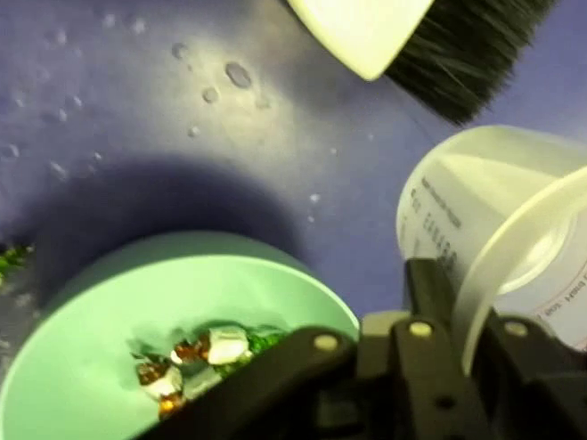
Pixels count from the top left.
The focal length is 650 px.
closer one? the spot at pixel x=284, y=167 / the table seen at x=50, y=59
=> the table seen at x=50, y=59
